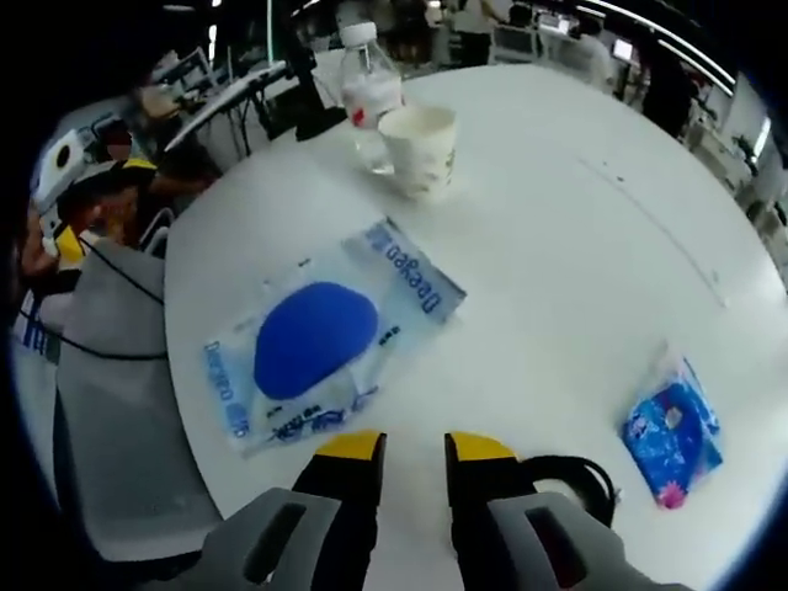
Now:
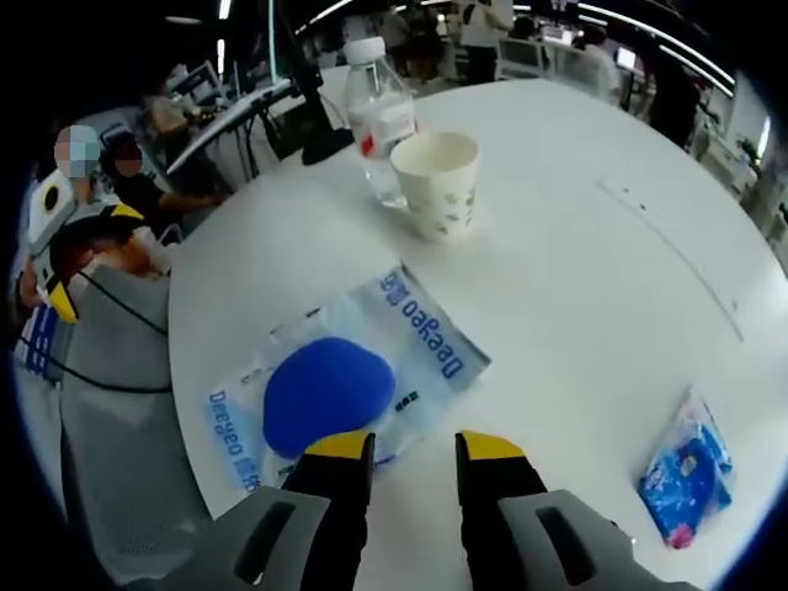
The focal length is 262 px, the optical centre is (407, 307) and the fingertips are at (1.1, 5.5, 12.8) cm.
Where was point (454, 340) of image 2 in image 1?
[433, 277]
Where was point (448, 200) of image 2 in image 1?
[429, 160]
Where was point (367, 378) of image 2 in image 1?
[353, 317]
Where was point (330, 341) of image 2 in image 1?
[320, 285]
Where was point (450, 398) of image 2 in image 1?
[428, 331]
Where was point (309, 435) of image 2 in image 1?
[297, 373]
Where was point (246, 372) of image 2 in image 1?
[240, 321]
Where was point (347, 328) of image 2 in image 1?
[336, 273]
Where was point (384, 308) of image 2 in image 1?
[370, 254]
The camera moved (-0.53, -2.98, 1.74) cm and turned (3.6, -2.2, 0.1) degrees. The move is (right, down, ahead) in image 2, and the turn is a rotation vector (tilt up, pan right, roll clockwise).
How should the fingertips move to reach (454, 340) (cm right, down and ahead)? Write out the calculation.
In image 1: (433, 277)
Lens distortion: small
Without the rotation = (433, 277) rotated by (-3.6, 2.2, -0.1) degrees = (443, 293)
Disparity in y = 293 - 340 = -47 px
Pixels from centre = 293 - 307 = -14 px
Depth = (focal length × move down - pixels from centre × move ahead) / disparity = (262 × (-2.98) - (-14) × 1.74) / (-47) = (-780.76 - (-24.36)) / (-47) = -756.4 / (-47) = 16.1 cm
Right of the camera = (x - centre x) × depth / focal length = (454 - 407) × 16.1 / 262 = 2.9 cm
Down from the camera = (y - centre y) × depth / focal length = (340 - 307) × 16.1 / 262 = 2.0 cm
From the fingertips = (right, down, depth) - fingertips = (2.9, 2.0, 16.1) - (1.1, 5.5, 12.8) = (1.8, -3.5, 3.3) cm
Would the fingertips close on that exact spot? no
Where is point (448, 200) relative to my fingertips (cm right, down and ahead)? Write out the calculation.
In image 1: (429, 160)
Lens distortion: too large to triangulate
Depth ≈ 17.8 cm
Right of the camera ≈ 3.0 cm
Down from the camera ≈ -7.9 cm
From the fingertips = (right, down, depth) - fingertips = (3.0, -7.9, 17.8) - (1.1, 5.5, 12.8) = (1.9, -13.4, 5.0) cm
Would the fingertips close on that exact spot? no
